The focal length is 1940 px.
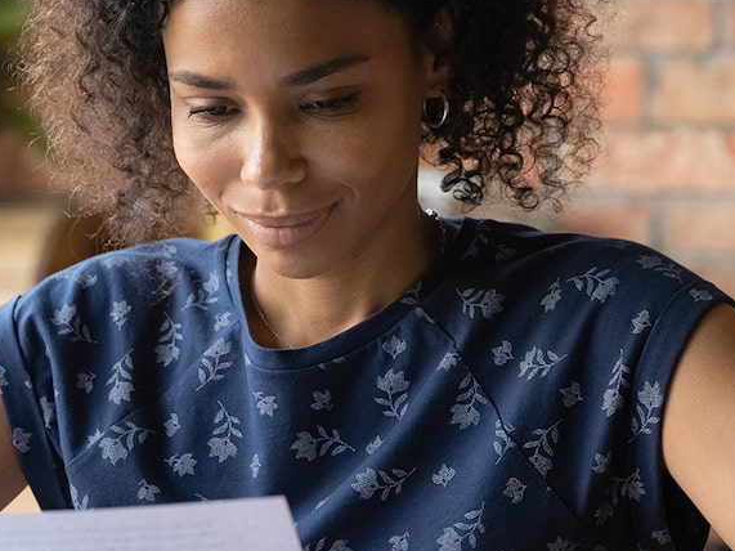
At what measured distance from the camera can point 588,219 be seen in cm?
290

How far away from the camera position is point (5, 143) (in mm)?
3133

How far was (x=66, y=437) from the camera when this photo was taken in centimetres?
158

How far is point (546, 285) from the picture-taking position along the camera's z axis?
1518 mm

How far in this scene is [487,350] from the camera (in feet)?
4.94

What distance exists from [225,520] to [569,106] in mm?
841

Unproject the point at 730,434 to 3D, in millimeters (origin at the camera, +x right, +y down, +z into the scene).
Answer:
(252, 111, 1368)

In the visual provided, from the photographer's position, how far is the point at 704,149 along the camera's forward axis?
2.87 meters

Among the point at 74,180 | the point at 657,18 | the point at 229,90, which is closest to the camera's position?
the point at 229,90

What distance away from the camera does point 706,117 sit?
2863mm

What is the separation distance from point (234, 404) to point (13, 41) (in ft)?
5.34

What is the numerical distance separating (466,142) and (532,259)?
17 centimetres

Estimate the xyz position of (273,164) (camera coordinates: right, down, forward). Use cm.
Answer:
(-7, -8, 141)

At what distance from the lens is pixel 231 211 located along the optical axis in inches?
58.5

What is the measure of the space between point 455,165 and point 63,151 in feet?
1.25

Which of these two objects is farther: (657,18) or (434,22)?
(657,18)

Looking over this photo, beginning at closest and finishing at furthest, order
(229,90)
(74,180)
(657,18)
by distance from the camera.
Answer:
1. (229,90)
2. (74,180)
3. (657,18)

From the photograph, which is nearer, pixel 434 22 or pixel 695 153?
pixel 434 22

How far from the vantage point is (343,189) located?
1447 mm

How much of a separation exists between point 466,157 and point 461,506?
0.36 meters

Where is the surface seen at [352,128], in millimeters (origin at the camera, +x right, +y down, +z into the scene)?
(-11, -108, 1430)

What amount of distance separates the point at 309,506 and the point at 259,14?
38cm

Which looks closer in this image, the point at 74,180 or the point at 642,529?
the point at 642,529
